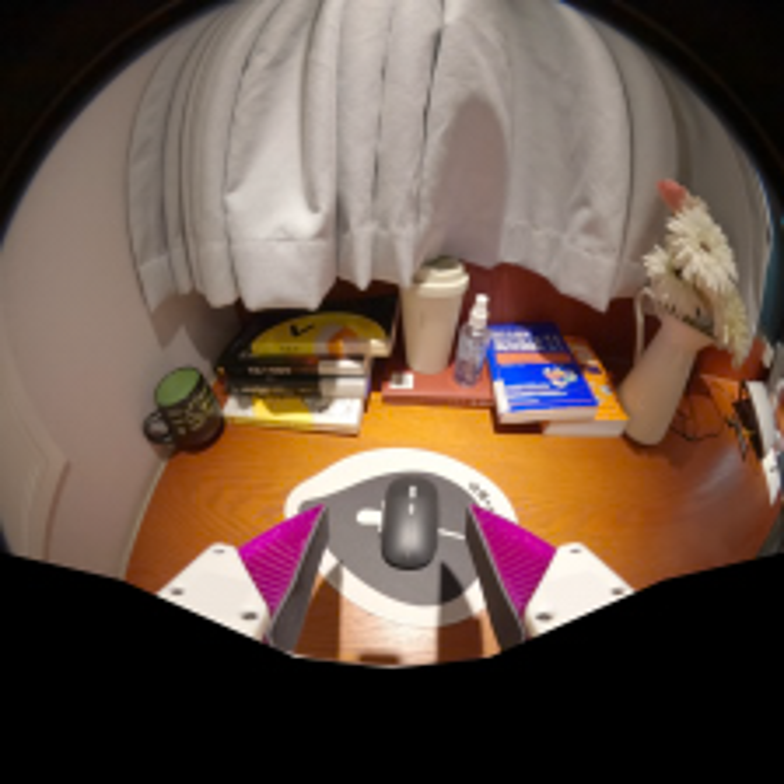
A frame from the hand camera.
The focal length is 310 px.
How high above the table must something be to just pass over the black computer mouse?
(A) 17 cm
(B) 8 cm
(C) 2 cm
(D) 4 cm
D
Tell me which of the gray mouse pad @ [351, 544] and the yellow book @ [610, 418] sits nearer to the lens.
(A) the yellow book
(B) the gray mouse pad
B
